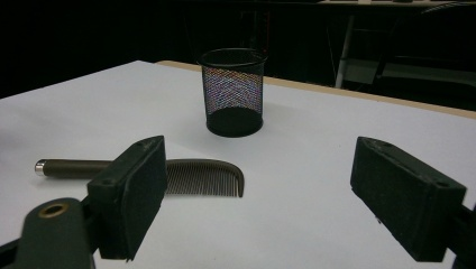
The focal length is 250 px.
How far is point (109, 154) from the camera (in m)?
0.30
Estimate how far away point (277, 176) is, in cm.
26.0
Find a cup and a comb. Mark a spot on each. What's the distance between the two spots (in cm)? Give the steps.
Cup: at (234, 100), depth ≈ 30.0 cm
Comb: at (185, 173), depth ≈ 26.0 cm
Offset across the image ≈ 9.7 cm
Depth offset = 30.0 − 26.0 = 4.0 cm
Straight-line distance = √(offset across the image² + depth offset²) = √(9.7² + 4.0²) = 10.5 cm
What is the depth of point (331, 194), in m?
0.23
